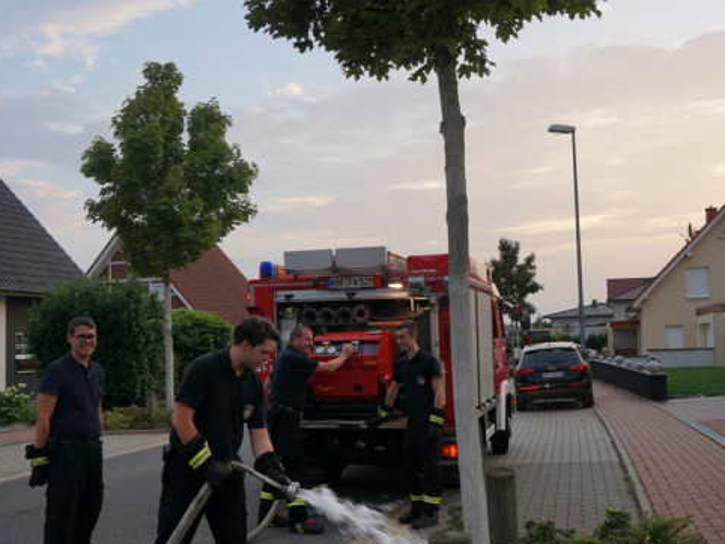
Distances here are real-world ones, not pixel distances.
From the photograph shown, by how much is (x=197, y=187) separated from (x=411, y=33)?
51.6 ft

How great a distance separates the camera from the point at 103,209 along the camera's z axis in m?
19.8

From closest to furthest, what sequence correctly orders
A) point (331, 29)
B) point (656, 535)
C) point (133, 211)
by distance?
point (331, 29), point (656, 535), point (133, 211)

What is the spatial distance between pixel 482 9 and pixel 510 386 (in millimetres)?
10593

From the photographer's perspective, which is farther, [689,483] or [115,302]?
[115,302]

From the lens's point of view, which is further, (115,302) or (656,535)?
(115,302)

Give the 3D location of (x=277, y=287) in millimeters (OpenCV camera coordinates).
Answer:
(-970, 181, 10497)

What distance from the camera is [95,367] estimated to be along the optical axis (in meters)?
6.63

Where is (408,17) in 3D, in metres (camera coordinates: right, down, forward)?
(0.24, -1.33, 4.86)

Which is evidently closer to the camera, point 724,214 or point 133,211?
point 133,211

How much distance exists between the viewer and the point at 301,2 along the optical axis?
17.1 feet

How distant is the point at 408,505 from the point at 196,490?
4.86 m

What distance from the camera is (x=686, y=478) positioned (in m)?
10.4

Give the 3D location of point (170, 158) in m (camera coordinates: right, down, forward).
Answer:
(-4.16, -2.46, 19.96)

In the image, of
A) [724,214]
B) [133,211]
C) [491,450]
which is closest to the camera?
[491,450]

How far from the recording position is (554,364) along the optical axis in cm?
2226

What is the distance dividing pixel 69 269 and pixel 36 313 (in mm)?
8468

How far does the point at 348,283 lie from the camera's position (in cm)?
1023

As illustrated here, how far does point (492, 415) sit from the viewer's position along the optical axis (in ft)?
41.3

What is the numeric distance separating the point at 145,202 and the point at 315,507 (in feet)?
39.8

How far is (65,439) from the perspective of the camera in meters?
6.13

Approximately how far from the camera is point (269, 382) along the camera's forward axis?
30.8 ft

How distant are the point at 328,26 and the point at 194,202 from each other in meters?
14.8
